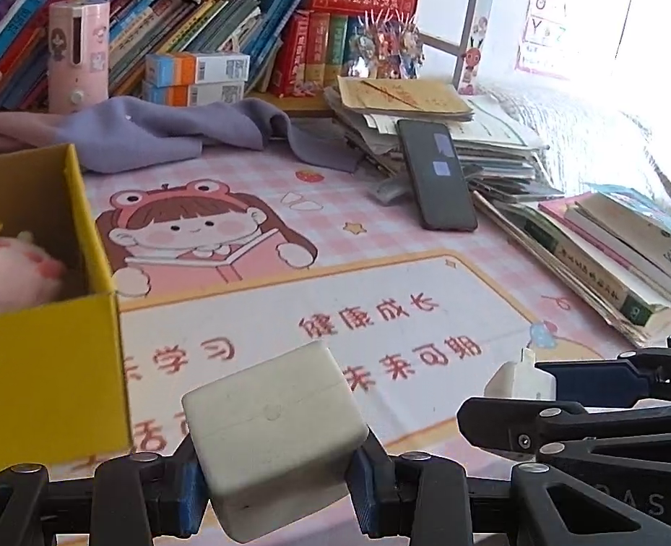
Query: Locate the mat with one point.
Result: column 428, row 267
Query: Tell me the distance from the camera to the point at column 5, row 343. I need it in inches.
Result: 8.5
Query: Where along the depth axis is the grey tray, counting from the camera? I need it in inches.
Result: not found
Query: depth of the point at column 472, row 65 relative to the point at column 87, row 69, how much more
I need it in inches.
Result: 11.3
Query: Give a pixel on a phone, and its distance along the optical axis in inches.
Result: column 435, row 176, 25.9 inches
